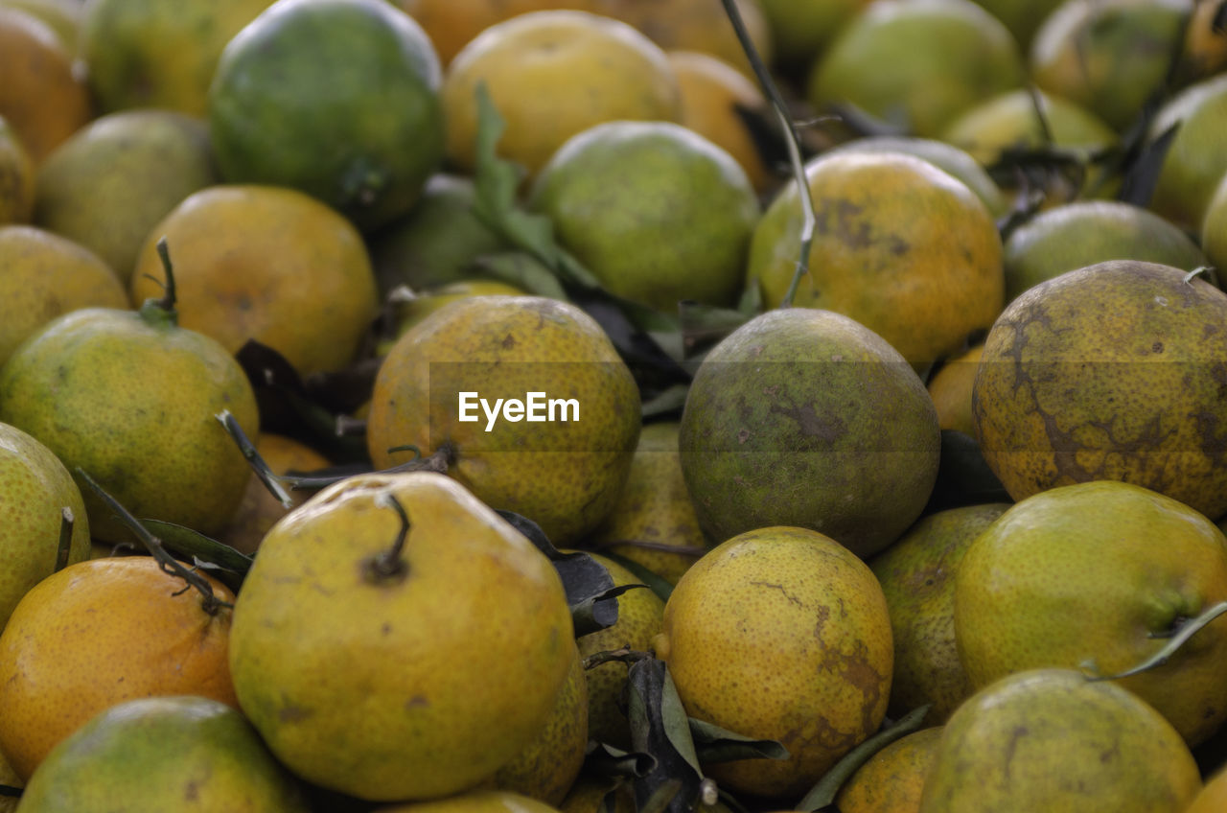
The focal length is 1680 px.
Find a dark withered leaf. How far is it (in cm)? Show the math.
Position in the image: (294, 406)
Edge pixels: (240, 348), (350, 461)
Size in the image = √((350 − 240)² + (461 − 348)²) = 158 px
Physical size ≈ 4.3 cm
Depth = focal length × physical size ÷ size in the image = 1680 × 4.3 ÷ 158 = 45.7 cm
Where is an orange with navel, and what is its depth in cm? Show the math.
Position in the image: (266, 273)
Edge pixels: (151, 231), (375, 314)
Size in the image = √((375 − 151)² + (314 − 231)²) = 239 px
Physical size ≈ 6.7 cm
Depth = focal length × physical size ÷ size in the image = 1680 × 6.7 ÷ 239 = 47.1 cm
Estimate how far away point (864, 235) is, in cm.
43.6
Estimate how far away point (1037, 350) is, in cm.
37.2
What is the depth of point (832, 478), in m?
0.38
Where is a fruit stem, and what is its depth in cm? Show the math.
Position in the image: (158, 549)
Edge pixels: (77, 468), (219, 610)
Size in the image = √((219 − 77)² + (610 − 468)²) = 201 px
Physical size ≈ 4.1 cm
Depth = focal length × physical size ÷ size in the image = 1680 × 4.1 ÷ 201 = 34.3 cm
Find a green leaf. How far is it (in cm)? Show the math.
Position in the image: (568, 271)
Edge pixels: (477, 87), (682, 380)
Size in the image = √((682 − 477)² + (380 − 87)²) = 358 px
Physical size ≈ 10.3 cm
Depth = focal length × physical size ÷ size in the image = 1680 × 10.3 ÷ 358 = 48.3 cm
